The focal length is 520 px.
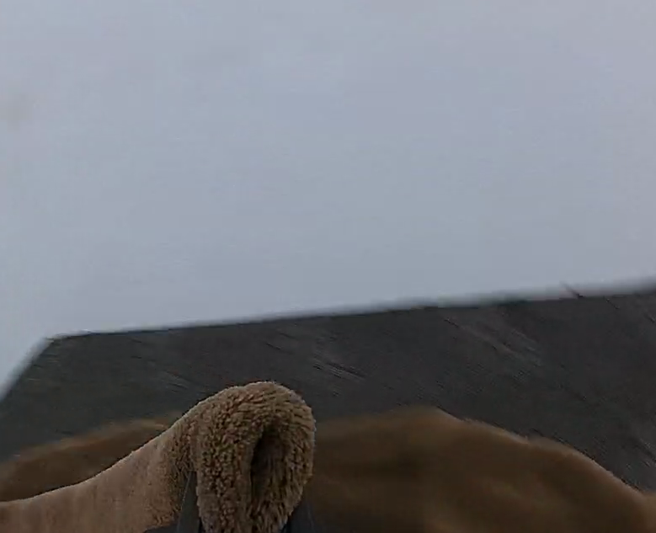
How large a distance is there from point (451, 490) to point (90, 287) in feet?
1.527

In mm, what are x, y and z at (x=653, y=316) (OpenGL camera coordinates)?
(279, -31, -380)

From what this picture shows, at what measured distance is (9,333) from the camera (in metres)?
0.616

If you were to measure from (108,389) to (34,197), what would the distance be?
0.780 ft

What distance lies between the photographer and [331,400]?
1.238 ft

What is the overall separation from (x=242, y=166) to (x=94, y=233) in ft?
0.618

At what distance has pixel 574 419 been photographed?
1.016ft

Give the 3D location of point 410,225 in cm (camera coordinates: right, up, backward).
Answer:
(7.6, 3.9, -47.6)

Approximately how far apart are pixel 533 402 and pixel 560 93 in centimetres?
25.3

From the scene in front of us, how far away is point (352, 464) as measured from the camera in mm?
287

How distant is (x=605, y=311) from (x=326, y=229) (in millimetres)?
266

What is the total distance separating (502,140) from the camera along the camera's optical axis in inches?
16.74

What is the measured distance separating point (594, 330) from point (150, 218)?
0.427 meters

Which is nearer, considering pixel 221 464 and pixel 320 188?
pixel 221 464

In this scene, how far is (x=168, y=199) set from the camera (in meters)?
0.495

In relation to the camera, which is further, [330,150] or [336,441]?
[330,150]

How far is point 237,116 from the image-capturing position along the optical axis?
0.447 meters

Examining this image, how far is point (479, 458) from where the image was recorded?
10.52 inches

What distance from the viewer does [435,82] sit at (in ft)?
1.346

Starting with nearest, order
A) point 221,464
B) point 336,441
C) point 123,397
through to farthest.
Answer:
point 221,464 → point 336,441 → point 123,397

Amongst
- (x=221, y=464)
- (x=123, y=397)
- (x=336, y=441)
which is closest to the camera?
(x=221, y=464)

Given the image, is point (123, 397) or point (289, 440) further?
point (123, 397)

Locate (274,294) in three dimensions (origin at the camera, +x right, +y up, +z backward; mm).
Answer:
(-54, -28, -528)
